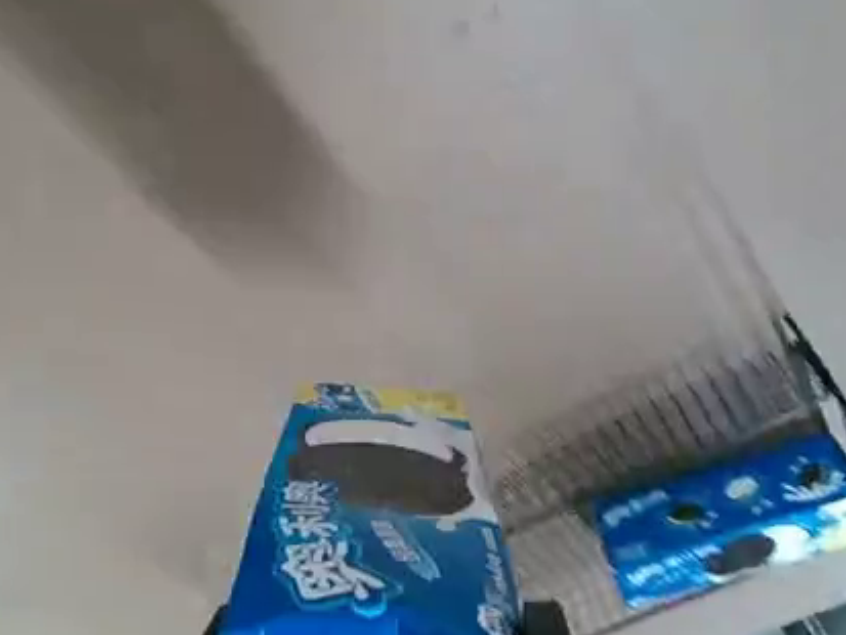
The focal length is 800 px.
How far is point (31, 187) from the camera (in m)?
0.356
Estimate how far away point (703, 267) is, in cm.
44.1
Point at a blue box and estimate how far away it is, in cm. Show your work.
Location: (789, 502)
Opposite edges: (719, 465), (752, 573)
Apparent size = √((752 - 719)² + (573 - 465)²) = 113 px
Actual size ≈ 7.7 cm
Distance = focal length × actual size / apparent size = 800 × 7.7 / 113 = 54.5 cm
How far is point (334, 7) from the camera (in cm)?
32.0
